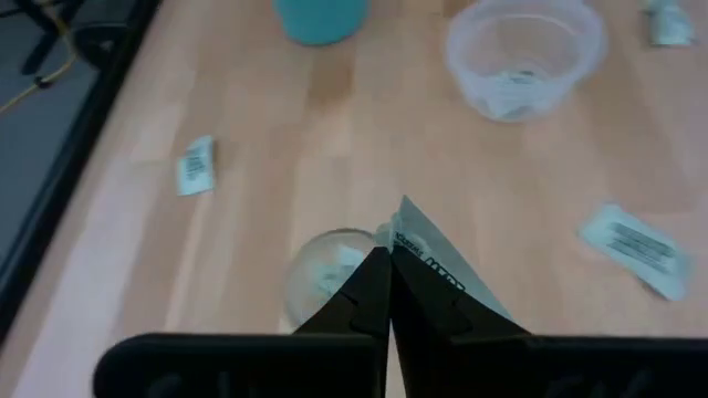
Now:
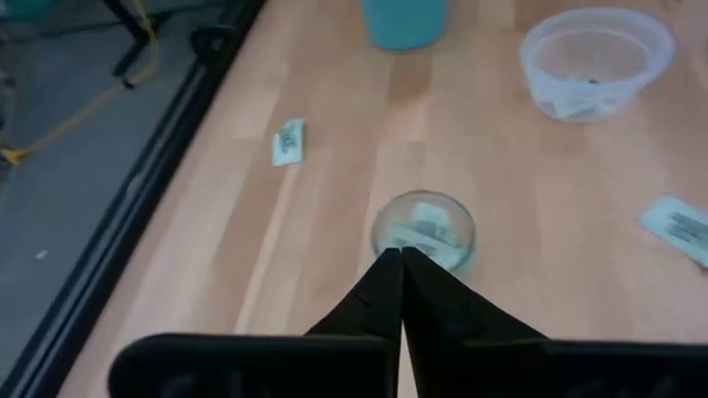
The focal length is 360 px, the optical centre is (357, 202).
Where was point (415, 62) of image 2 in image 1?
[336, 57]
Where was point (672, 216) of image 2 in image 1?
[613, 227]
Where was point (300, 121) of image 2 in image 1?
[208, 139]
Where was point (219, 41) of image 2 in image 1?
[109, 43]
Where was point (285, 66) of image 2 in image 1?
[191, 69]
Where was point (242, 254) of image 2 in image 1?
[147, 311]
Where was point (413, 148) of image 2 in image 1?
[336, 163]
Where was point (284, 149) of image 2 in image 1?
[192, 175]
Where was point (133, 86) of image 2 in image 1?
[48, 85]
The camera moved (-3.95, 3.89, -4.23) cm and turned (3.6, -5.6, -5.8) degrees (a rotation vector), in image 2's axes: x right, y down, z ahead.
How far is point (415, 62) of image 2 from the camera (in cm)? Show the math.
Match in image 1: (336, 57)
Lens distortion: small
Corrected for the turn = (336, 57) rotated by (-3.6, 5.6, 5.8) degrees = (385, 83)
Parallax in x = 385 − 415 = -30 px
Pixels from centre = 385 − 357 = 28 px
Depth = (focal length × move right − pixels from centre × move ahead) ÷ parallax = (360 × (-3.95) − 28 × (-4.23)) ÷ (-30) = (-1422 − (-118.44)) ÷ (-30) = -1303.56 ÷ (-30) = 43.5 cm
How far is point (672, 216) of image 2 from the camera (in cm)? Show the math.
Match in image 1: (613, 227)
Lens distortion: small
Corrected for the turn = (613, 227) rotated by (-3.6, 5.6, 5.8) degrees = (667, 283)
Parallax in y = 283 − 216 = 67 px
Pixels from centre = 283 − 202 = 81 px
Depth = (focal length × move down − pixels from centre × move ahead) ÷ parallax = (360 × 3.89 − 81 × (-4.23)) ÷ 67 = (1400.4 − (-342.63)) ÷ 67 = 1743.03 ÷ 67 = 26.0 cm
